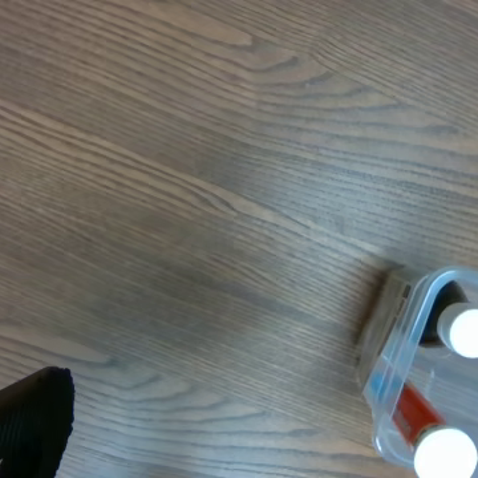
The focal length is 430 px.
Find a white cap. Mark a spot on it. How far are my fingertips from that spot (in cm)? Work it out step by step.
Where the fingertips would meet: at (273, 393), depth: about 9.5 cm
White cap: at (445, 450), depth: about 23.0 cm
Ahead = object depth - fingertip depth = 23.0 - 9.5 = 13.5 cm
Right of the fingertips: about 9.1 cm
Down from the fingertips: about 7.9 cm
Total distance = sqrt(ahead^2 + right^2 + down^2) = sqrt(13.5^2 + 9.1^2 + 7.9^2) = 18.1 cm
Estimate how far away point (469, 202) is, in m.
0.37
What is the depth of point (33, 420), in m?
0.08
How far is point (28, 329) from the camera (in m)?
0.34
